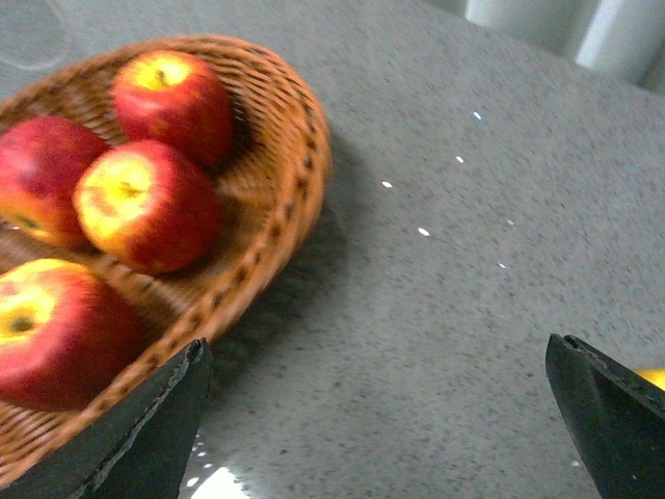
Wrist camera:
Where is the apples at (147, 203) left-right relative to the gripper fingers, and how far? [centimeters] left 10.4 centimeters
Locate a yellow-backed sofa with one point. no yellow-backed sofa in this image
